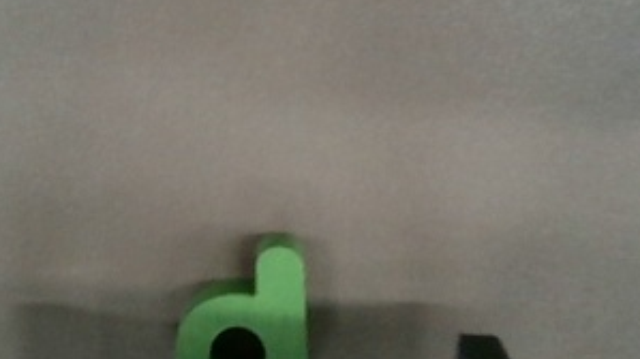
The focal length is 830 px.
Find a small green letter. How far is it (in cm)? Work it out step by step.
Position in the image: (245, 336)
Edge pixels: (180, 325), (305, 325)
Size in pixels = 305 - 180 = 125 px
Real size ≈ 2.2 cm
Depth = focal length · real size / size in pixels = 830 · 2.2 / 125 = 14.6 cm
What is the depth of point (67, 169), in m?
0.154
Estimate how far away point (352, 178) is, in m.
0.152
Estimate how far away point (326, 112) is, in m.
0.151
